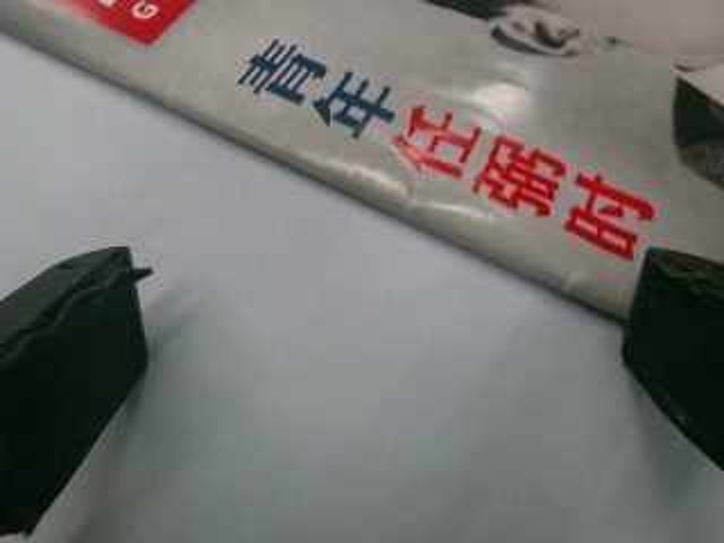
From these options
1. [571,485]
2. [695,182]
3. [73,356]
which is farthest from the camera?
[695,182]

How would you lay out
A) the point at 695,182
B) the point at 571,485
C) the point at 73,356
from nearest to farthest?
1. the point at 73,356
2. the point at 571,485
3. the point at 695,182

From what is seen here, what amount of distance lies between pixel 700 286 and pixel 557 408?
3.4 cm

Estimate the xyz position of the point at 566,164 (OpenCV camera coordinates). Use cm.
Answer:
(4.6, -2.4, 11.1)

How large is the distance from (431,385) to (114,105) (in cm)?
9.9

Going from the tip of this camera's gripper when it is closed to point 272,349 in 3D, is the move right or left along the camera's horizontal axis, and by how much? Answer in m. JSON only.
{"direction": "left", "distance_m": 0.025}

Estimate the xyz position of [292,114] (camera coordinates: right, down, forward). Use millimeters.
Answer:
(-16, -37, 115)

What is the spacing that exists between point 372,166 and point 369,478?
0.212ft

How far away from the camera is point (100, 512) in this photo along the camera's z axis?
84 millimetres

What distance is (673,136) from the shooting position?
4.56 inches

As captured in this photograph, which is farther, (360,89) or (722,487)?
(360,89)

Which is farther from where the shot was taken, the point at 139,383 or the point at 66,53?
the point at 66,53

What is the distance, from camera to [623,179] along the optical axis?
0.110m

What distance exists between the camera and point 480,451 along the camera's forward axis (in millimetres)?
90

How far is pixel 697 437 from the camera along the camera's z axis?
73 millimetres

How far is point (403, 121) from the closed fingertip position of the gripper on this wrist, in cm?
3.7

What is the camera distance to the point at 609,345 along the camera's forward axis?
0.098 meters

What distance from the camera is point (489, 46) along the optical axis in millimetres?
125

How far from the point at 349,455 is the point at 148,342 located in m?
0.045

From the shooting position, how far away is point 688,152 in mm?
114

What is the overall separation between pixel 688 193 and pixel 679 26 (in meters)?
0.054

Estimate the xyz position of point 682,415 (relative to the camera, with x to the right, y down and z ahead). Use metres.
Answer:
(0.049, 0.022, 0.076)

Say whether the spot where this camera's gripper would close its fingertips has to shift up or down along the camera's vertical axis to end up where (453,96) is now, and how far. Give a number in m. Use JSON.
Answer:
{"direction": "up", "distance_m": 0.044}

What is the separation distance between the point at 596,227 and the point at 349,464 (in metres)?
0.071

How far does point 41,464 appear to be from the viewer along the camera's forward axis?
0.061 meters

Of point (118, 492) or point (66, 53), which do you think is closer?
point (118, 492)

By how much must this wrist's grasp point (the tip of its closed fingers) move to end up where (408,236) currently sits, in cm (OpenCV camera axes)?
(0.2, -1.0, -0.6)
